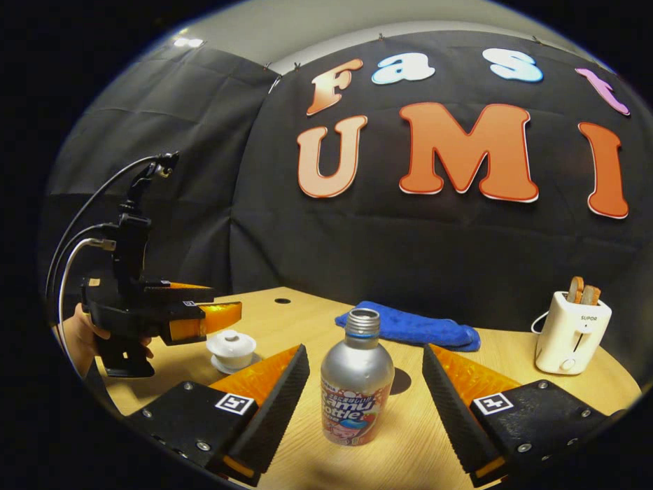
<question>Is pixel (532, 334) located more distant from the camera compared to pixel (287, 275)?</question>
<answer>Nope.</answer>
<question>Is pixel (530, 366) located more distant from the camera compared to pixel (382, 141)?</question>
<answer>Nope.</answer>
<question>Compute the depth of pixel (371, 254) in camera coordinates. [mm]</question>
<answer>512 millimetres.</answer>
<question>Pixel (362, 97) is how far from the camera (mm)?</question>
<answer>490 millimetres.</answer>
